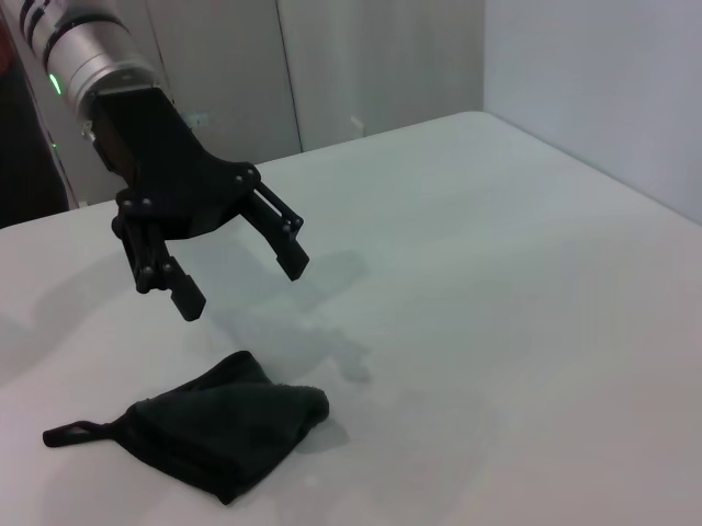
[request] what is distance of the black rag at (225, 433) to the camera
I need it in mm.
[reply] Approximately 390mm
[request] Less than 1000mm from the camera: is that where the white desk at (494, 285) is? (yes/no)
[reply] Yes
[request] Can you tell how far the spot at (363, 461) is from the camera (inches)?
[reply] Approximately 15.3in
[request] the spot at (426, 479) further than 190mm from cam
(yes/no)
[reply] Yes
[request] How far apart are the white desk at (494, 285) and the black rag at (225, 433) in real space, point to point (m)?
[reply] Approximately 0.242m
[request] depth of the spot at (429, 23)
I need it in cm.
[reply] Approximately 128.8cm
